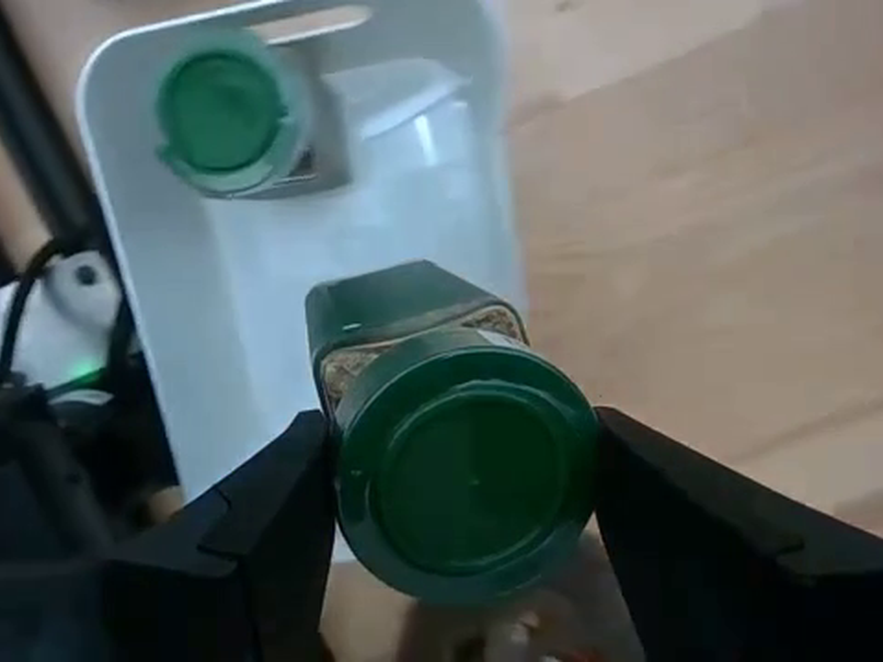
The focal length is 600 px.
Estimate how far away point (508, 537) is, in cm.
9.4
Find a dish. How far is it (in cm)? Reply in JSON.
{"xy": [422, 203], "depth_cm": 27.4}
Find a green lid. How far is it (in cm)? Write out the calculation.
Pixel: (462, 473)
Endpoints: (467, 331), (467, 600)
Size in pixels = 600 - 331 = 269 px
Actual size ≈ 4.3 cm
Distance = focal length · actual size / size in pixels = 600 · 4.3 / 269 = 9.6 cm
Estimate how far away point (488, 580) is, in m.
0.095
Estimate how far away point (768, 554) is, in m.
0.058
